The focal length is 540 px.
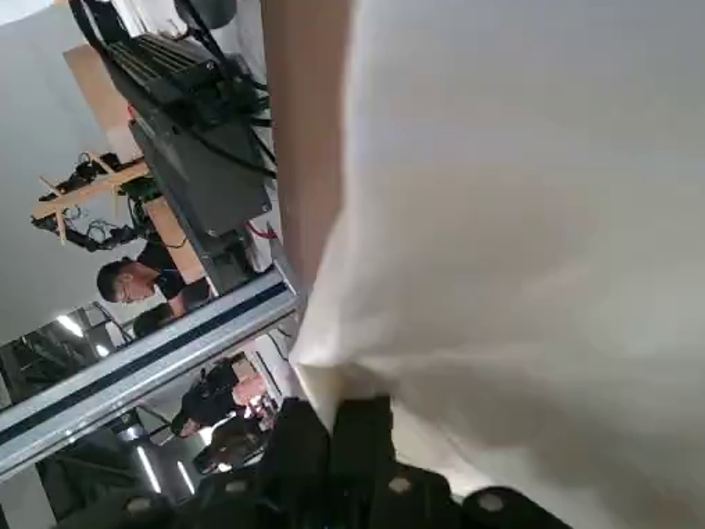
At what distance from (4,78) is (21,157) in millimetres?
683

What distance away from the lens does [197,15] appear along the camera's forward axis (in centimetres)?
26.4

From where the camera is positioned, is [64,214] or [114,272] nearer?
[64,214]

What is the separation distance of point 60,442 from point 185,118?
0.941 feet

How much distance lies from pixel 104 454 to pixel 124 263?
473.1 cm

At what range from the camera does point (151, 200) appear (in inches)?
62.05

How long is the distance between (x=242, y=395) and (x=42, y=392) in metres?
2.592

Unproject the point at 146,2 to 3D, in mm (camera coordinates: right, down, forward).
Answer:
(-201, -257, 525)

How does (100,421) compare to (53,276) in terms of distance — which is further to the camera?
(53,276)

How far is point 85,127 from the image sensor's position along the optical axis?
151.76 inches

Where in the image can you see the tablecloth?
(575, 197)

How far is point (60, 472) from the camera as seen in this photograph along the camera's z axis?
598.4 centimetres

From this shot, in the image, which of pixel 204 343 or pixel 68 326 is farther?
pixel 68 326

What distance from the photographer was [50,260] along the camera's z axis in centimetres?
495.1

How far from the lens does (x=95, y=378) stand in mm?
454

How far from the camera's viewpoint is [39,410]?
44.3 centimetres

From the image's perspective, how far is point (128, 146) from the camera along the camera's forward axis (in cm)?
103.4

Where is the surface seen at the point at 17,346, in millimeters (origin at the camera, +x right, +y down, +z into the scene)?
(-3742, 915, 6100)
